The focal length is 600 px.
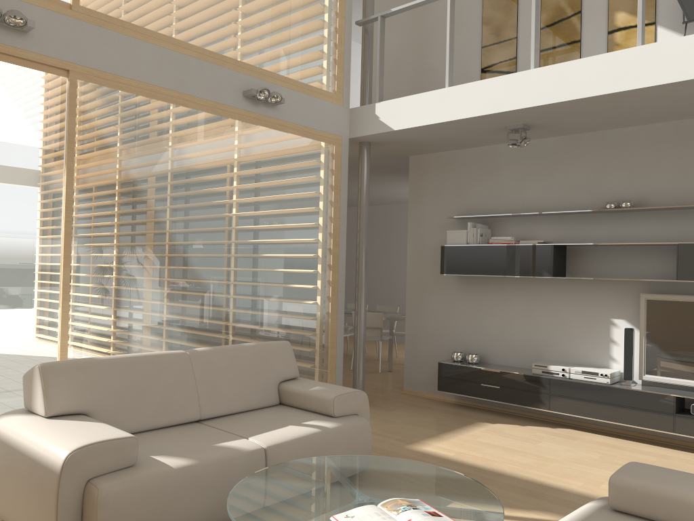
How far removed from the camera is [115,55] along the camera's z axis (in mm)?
4220

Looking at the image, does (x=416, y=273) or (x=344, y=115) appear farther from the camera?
(x=416, y=273)

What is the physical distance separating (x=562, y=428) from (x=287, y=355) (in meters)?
2.74

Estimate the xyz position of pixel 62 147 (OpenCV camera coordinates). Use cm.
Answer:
(-188, -75, 398)

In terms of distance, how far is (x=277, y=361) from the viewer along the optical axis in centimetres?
422

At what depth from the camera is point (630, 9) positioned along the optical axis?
5.32 meters

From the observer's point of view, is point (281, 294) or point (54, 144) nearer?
point (54, 144)

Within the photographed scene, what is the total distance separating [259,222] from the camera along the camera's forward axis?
5.20 meters

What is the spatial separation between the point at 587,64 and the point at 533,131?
1.12 metres

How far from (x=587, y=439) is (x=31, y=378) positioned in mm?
4257

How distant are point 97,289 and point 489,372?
143 inches

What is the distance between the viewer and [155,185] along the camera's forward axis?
176 inches

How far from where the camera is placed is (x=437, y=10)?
22.0ft

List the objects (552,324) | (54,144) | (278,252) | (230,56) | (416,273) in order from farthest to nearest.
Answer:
(416,273)
(552,324)
(278,252)
(230,56)
(54,144)

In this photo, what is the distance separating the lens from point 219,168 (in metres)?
4.89

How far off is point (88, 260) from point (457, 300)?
377 cm

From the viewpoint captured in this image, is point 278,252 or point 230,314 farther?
point 278,252

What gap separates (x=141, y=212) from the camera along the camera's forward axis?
438 centimetres

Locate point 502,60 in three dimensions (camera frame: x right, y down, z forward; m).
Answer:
(1.59, -2.05, 6.14)

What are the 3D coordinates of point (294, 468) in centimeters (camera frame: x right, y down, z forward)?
(-26, 104, 301)

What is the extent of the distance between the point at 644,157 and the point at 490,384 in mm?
2478

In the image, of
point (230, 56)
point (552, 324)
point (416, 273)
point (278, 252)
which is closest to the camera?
point (230, 56)

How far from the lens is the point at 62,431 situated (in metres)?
2.84
